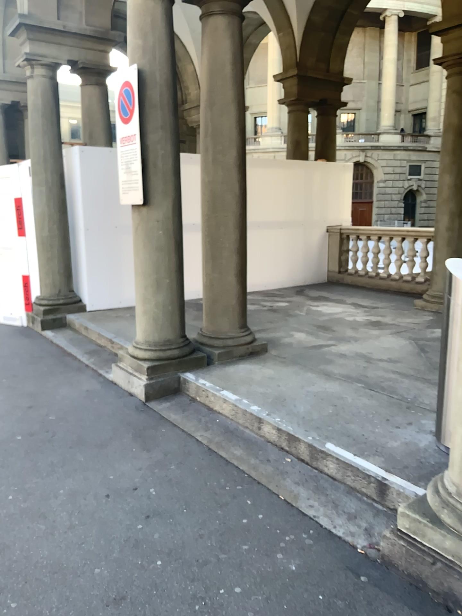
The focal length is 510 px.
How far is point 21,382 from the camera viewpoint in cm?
461

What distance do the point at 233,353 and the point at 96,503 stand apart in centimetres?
217

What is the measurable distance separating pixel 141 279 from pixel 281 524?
2.42 m

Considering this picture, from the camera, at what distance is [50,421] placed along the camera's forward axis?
3.77 meters

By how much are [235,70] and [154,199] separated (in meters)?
1.34

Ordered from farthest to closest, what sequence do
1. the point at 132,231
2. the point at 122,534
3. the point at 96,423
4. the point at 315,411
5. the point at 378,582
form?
the point at 132,231
the point at 96,423
the point at 315,411
the point at 122,534
the point at 378,582

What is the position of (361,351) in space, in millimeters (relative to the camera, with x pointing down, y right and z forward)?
(462, 1207, 4734)

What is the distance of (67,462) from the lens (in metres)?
3.14

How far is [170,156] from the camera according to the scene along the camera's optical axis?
13.4 ft

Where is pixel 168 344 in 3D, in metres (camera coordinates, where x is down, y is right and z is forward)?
(0.36, -0.52, 4.35)

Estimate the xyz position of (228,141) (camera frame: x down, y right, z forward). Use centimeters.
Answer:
(-137, -1, 442)

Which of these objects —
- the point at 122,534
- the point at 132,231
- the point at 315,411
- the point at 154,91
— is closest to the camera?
the point at 122,534

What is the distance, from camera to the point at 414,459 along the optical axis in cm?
274

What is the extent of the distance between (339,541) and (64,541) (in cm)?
127

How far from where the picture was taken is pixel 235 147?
14.6ft

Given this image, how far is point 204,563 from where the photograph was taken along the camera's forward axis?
2.23 m

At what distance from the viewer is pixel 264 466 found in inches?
119

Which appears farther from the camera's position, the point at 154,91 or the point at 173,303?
the point at 173,303

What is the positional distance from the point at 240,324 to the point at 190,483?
2073 millimetres

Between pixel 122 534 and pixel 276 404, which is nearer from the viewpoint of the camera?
pixel 122 534

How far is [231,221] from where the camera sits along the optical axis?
14.9ft

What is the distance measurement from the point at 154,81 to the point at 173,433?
104 inches

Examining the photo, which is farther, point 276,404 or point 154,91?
point 154,91
